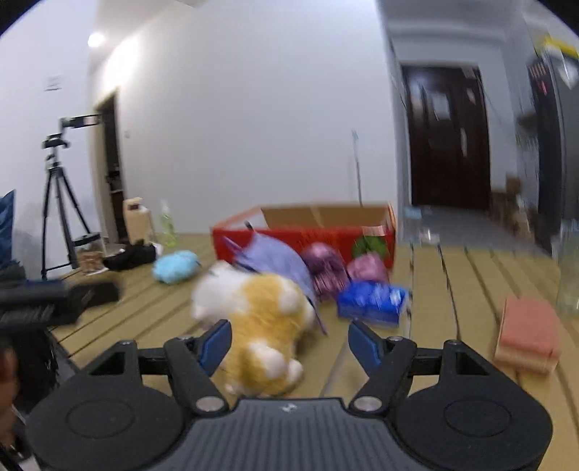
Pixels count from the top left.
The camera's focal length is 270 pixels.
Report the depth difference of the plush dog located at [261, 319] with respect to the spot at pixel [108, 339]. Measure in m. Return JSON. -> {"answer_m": -0.09}
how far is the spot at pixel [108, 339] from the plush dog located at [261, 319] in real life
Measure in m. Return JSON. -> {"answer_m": 0.24}
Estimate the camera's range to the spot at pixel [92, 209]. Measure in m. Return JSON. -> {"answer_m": 1.16}
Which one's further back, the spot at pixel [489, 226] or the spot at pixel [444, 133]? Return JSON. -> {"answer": "spot at pixel [444, 133]"}
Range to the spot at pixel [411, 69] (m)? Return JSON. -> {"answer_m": 2.81}
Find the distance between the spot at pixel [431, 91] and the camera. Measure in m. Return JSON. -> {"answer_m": 2.82}
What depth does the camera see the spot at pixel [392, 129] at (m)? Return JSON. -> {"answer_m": 1.38}
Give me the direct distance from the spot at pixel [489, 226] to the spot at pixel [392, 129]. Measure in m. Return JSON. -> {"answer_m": 2.15}
